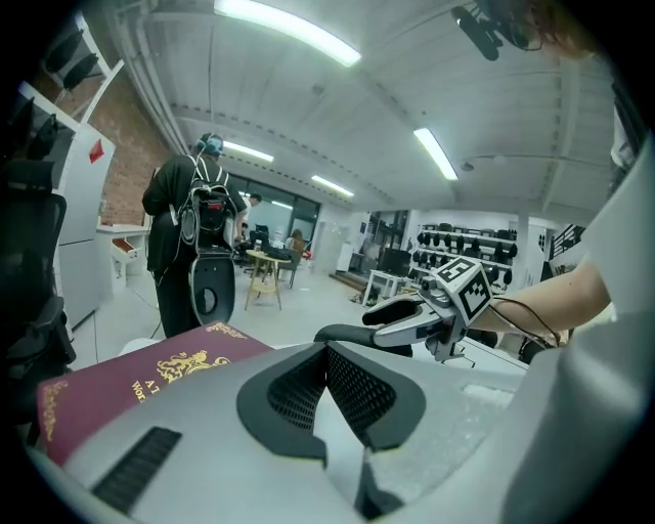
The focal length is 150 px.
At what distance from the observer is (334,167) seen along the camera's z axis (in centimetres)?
326.0

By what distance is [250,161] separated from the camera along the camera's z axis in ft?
12.220

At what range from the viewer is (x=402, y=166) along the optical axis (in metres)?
2.602

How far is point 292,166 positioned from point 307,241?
239.3 centimetres

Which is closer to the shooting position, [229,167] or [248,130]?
[248,130]

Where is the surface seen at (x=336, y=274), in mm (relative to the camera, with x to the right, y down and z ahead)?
(310, 444, 5314)

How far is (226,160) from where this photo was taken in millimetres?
3559

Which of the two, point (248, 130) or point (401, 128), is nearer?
point (401, 128)

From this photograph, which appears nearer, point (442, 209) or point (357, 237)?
point (442, 209)

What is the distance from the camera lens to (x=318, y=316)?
2.233 metres

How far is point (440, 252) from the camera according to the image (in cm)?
277.2

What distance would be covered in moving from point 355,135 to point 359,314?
3.118 m

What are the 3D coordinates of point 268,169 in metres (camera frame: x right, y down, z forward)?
(-1.796, -2.849, 4.163)

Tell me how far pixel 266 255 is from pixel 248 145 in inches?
119.37

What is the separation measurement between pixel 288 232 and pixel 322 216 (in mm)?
1262

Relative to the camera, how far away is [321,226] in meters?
4.889

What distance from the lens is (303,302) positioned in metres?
2.603
